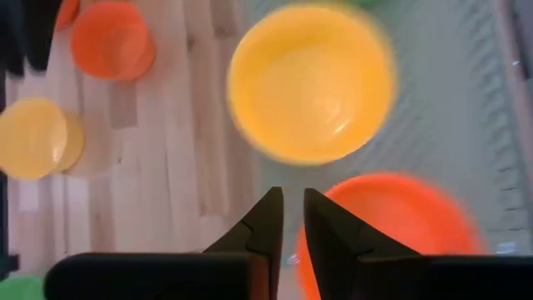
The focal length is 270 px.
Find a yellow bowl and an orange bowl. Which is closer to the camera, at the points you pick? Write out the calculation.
Yellow bowl: pixel (42, 132), depth ≈ 42.6 cm
Orange bowl: pixel (425, 209), depth ≈ 19.8 cm
Comparison: 19.8 < 42.6
Answer: orange bowl
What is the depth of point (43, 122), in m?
0.423
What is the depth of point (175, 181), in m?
0.399
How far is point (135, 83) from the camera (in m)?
0.421
